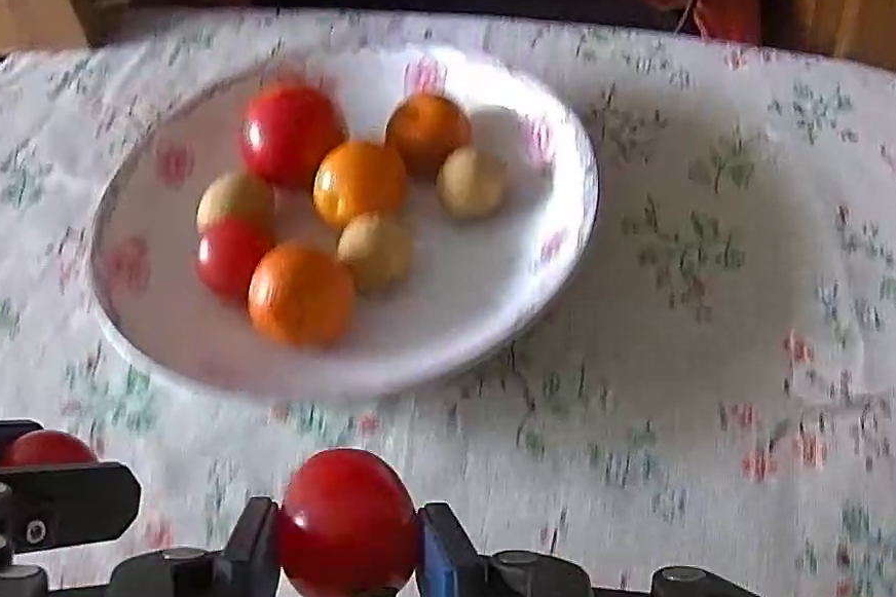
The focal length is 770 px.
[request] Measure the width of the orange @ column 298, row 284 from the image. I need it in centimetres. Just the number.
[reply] 3
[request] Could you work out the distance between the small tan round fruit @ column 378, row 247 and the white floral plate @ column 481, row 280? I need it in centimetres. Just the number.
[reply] 4
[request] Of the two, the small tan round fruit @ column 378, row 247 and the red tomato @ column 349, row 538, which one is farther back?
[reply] small tan round fruit
